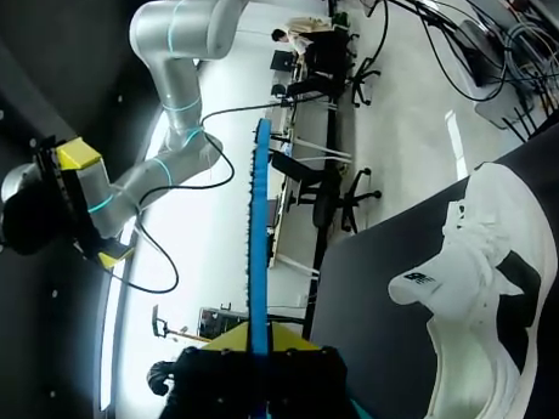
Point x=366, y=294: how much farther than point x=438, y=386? About 0.37 m.
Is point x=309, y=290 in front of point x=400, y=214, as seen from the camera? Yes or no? No.
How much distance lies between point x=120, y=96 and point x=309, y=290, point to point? About 3.88 m.
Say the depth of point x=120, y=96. About 3.00 m.
